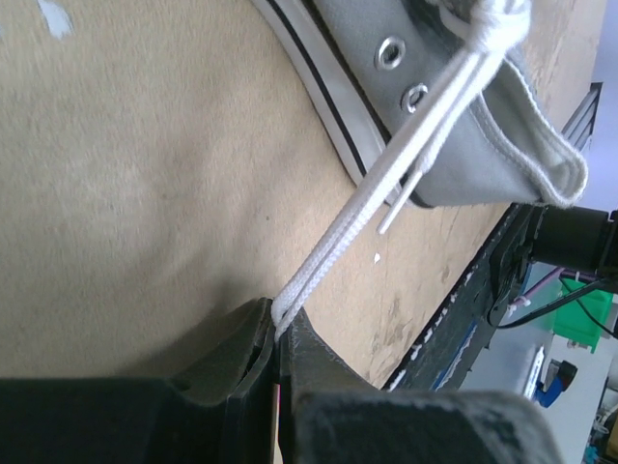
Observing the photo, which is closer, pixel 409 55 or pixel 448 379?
pixel 409 55

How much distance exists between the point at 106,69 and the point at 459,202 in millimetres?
126

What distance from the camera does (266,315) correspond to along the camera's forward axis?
0.120 meters

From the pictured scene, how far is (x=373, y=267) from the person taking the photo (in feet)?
0.693

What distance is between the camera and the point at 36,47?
0.080 meters

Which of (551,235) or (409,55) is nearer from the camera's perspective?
(409,55)

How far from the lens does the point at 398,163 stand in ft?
0.339

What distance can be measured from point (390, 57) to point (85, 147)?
0.078m

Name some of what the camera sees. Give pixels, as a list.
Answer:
- doubled lace strand [341,242]

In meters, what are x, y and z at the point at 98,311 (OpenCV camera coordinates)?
(-0.053, 0.020, 0.103)

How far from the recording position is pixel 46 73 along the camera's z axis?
0.082 metres

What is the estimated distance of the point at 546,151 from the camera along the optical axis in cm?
15.3

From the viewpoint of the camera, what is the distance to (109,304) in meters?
0.105

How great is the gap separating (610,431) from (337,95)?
3214mm

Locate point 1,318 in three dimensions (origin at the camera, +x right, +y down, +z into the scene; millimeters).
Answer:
(-66, 18, 86)

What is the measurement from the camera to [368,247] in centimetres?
20.1

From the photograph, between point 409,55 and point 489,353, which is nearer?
point 409,55

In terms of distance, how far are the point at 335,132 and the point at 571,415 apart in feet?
9.681
